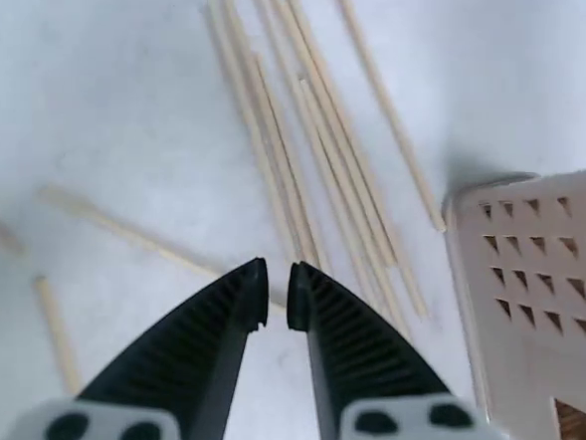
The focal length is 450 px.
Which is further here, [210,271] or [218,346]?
[210,271]

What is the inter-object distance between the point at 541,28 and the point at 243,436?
292mm

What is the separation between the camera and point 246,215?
231mm

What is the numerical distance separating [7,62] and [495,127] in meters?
0.26

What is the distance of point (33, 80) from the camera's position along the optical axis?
0.21 meters

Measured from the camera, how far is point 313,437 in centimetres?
23.1

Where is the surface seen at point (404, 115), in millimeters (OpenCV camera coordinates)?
(63, -59, 253)

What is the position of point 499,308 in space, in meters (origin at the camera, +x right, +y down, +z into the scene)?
(0.104, 0.044, 0.226)

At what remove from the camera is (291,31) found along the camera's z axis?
0.24 m

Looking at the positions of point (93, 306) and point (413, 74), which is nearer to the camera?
point (93, 306)

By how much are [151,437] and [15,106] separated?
0.20 m

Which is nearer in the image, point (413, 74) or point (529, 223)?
point (529, 223)

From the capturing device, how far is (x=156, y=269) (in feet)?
0.72

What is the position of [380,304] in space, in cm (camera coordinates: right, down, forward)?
(4.7, 4.6, 24.3)

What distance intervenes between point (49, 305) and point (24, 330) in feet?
0.05

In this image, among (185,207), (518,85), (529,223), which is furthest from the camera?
(518,85)

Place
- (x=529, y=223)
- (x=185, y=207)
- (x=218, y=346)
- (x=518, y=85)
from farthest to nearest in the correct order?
(x=518, y=85), (x=185, y=207), (x=529, y=223), (x=218, y=346)

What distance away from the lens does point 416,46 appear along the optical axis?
0.846 feet

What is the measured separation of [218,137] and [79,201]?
7.3cm

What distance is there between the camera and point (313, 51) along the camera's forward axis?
244mm

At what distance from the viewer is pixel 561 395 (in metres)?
0.20

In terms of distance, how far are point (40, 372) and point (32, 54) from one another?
0.15m

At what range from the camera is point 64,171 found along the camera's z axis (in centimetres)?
21.4
